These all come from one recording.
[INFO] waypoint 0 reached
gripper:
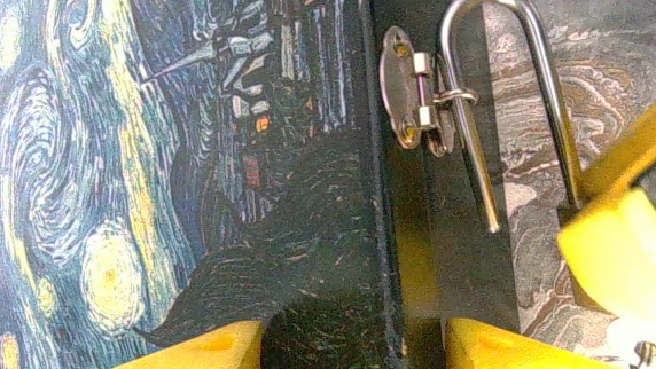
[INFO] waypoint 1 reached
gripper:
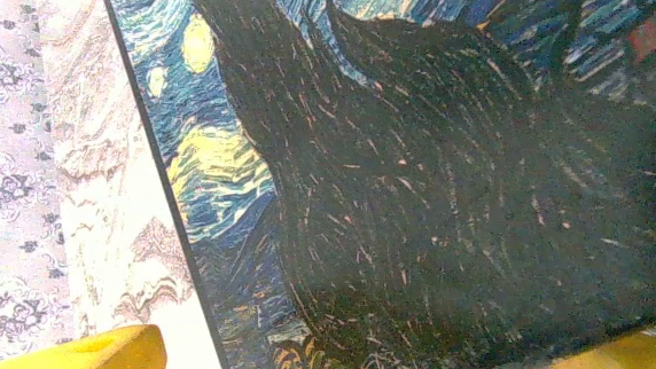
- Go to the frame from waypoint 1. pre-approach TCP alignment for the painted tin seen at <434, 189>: Right: 0.013 m; up: 0.037 m
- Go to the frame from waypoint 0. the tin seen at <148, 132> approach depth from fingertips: 0.037 m
